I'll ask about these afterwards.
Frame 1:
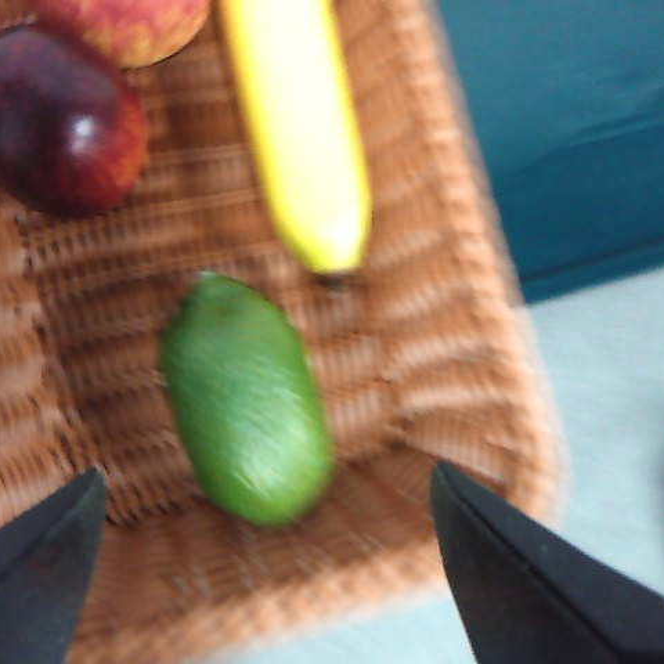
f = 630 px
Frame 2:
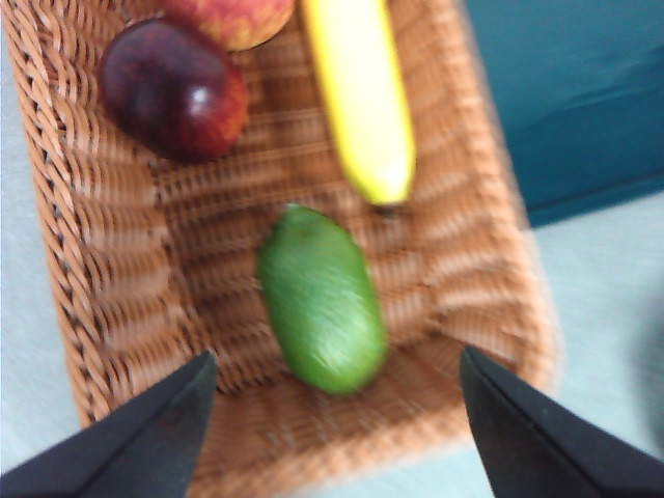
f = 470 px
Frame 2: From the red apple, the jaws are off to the right as seen in the photo.
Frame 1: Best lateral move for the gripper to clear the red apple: right.
